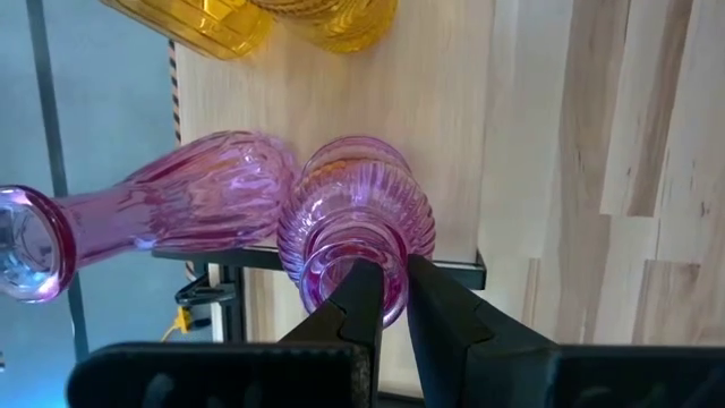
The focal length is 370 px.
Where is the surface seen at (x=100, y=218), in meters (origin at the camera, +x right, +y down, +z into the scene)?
(-0.088, 0.004, 0.121)

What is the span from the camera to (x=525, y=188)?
0.347 meters

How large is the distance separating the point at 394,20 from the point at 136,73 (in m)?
1.505

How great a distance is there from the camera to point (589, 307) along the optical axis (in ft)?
1.160

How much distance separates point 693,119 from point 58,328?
7.416ft

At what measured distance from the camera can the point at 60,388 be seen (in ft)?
5.695

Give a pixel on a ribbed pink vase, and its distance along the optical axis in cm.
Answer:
(357, 221), 11.3 cm

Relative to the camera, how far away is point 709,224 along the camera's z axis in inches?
12.59

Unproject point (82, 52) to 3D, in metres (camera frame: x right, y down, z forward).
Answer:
(-1.092, -0.598, 1.401)

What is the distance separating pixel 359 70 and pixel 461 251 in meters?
0.124

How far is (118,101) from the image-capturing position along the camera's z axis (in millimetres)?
1404

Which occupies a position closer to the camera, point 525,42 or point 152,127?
point 525,42

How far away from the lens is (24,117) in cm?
151.4

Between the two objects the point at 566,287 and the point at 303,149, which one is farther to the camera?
the point at 566,287

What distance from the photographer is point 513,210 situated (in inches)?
13.87

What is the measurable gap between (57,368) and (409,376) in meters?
2.077

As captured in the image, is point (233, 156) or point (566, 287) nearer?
point (233, 156)

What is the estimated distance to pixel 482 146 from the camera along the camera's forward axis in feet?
0.690
